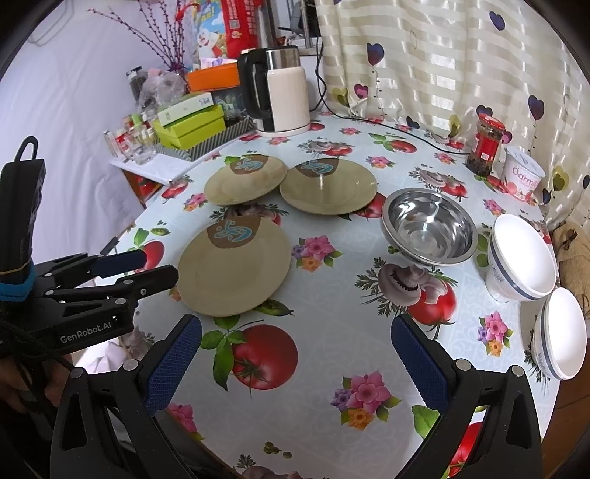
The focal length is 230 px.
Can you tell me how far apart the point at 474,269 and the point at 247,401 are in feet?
0.992

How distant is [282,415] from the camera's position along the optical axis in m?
0.162

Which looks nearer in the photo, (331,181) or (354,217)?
(354,217)

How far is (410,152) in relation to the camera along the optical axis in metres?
0.419

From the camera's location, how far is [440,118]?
43.3 centimetres

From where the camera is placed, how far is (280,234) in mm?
281

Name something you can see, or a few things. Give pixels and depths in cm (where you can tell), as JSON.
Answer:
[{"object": "red-lidded jar", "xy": [487, 149]}, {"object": "steel bowl", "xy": [430, 227], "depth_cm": 26.8}, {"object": "white tub", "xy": [524, 179]}]

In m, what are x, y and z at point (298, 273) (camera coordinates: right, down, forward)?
(0.005, 0.026, 0.257)

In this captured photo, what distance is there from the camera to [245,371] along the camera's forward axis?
19.2 centimetres

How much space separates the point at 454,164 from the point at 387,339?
1.405 feet

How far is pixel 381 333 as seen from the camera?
0.200 meters

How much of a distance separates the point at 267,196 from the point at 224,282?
0.541 ft

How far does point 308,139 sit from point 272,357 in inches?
18.49

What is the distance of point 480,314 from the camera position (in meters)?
0.187

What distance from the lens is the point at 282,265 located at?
9.92 inches

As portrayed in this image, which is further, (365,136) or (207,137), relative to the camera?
(207,137)

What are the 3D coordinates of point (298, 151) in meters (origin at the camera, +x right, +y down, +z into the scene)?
(0.009, -0.208, 0.446)

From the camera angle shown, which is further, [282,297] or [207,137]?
[207,137]
